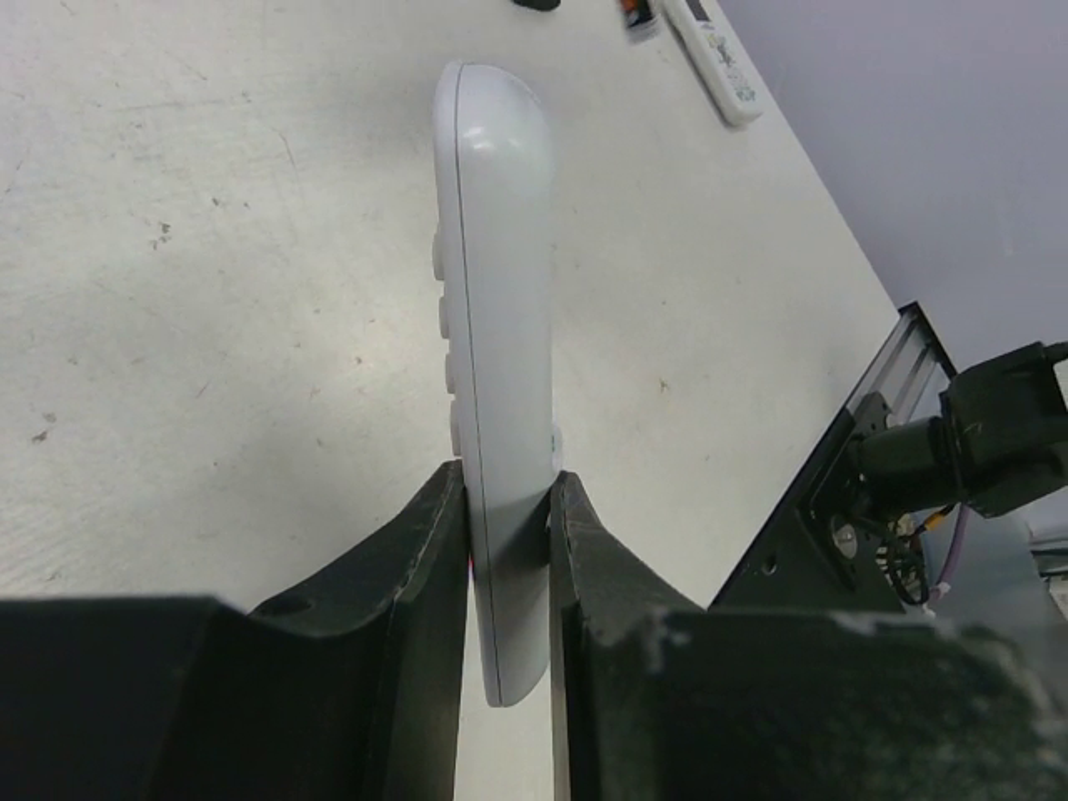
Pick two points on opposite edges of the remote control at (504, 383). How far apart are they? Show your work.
Actual size ≈ 1.8 cm
Endpoints: (447, 385), (551, 383)
Size in the image = √((551 - 447)² + (385 - 383)²) = 104 px
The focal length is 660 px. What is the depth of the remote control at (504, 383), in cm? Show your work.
Distance from the camera = focal length · actual size / size in the image = 660 · 1.8 / 104 = 11.4 cm
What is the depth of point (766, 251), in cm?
52.8
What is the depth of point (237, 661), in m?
0.033
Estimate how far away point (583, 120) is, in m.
0.425
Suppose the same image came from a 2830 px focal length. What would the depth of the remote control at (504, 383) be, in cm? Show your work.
Distance from the camera = focal length · actual size / size in the image = 2830 · 1.8 / 104 = 49.0 cm
